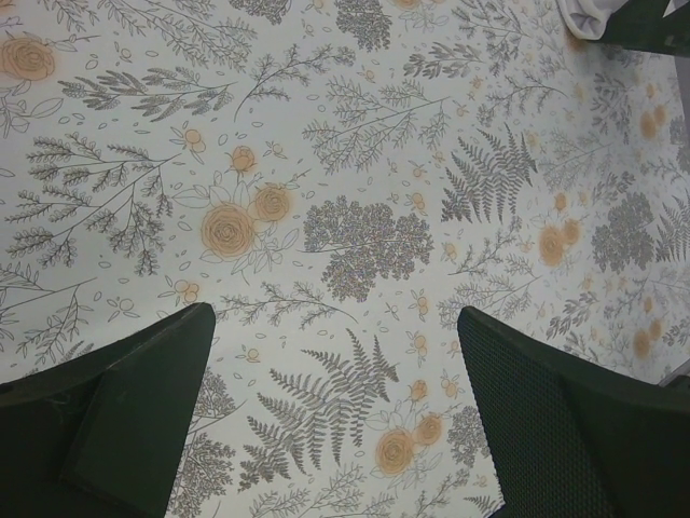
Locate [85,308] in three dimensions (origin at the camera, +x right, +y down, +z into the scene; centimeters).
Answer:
(-15.9, 2.9, 26.6)

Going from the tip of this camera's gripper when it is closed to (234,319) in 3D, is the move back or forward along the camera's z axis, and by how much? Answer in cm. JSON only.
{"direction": "forward", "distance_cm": 16.1}

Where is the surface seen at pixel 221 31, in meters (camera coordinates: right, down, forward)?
(-0.086, -0.173, 0.314)

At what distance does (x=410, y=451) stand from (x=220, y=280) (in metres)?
0.23

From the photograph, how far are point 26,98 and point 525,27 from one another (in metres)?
0.49

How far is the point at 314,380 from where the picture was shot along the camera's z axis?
337 mm

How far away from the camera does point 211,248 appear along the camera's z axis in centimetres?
30.5

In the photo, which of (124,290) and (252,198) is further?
(252,198)

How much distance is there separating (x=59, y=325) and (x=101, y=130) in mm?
128

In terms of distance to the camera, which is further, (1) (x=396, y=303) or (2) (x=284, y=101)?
(1) (x=396, y=303)

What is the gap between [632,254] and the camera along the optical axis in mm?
557

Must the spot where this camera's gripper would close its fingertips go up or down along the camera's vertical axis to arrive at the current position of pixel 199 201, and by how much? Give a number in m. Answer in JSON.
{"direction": "up", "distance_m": 0.062}

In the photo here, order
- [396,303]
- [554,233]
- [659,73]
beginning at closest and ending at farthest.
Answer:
[396,303] → [554,233] → [659,73]

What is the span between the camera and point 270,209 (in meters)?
0.33

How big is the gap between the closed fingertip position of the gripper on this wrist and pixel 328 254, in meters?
0.20

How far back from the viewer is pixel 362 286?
1.185ft

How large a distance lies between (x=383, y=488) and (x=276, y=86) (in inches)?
13.60

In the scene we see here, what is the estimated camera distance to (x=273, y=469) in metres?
0.32

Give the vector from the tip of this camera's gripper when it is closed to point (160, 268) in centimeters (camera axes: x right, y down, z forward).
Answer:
(-11.9, -1.4, 13.9)

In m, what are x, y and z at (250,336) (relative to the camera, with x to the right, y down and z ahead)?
(-0.064, 0.054, 0.315)

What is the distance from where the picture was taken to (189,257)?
0.975 feet

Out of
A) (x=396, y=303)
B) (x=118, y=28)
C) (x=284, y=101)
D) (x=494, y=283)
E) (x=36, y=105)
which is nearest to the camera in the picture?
(x=36, y=105)

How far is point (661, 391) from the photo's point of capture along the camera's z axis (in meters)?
0.08

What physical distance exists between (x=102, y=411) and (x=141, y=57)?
281mm

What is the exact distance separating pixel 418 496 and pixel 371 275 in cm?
20.6

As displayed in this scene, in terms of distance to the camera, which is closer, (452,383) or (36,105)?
(36,105)

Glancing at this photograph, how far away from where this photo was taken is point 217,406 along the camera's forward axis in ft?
0.99
